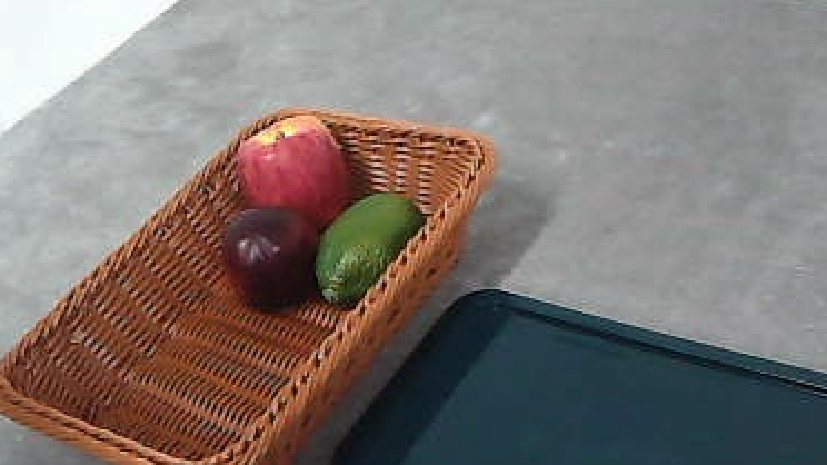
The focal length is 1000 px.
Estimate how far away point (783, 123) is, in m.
0.663
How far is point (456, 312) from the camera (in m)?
0.599
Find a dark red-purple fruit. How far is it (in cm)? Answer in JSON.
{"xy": [267, 256], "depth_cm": 59.0}
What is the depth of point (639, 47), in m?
0.767
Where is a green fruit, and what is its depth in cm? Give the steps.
Location: (370, 245)
Edge pixels: (321, 289), (403, 196)
Span in the image = √((403 − 321)² + (289 − 196)²) = 124 px
Physical span ≈ 7.6 cm
Depth = focal length × physical span ÷ span in the image = 1000 × 7.6 ÷ 124 = 61.3 cm
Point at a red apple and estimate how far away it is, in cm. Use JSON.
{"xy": [290, 163], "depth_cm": 62.2}
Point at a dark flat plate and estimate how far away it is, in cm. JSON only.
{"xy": [645, 463], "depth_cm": 49.4}
